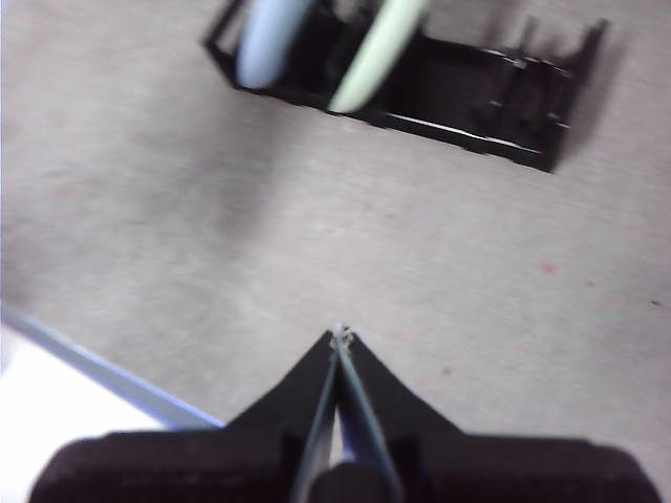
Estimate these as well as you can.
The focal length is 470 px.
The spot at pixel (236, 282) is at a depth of 51 cm.
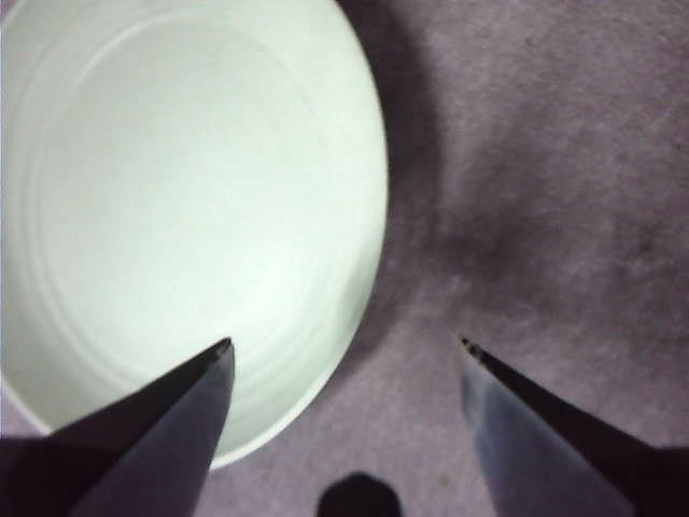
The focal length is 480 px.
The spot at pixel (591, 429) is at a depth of 9 cm.
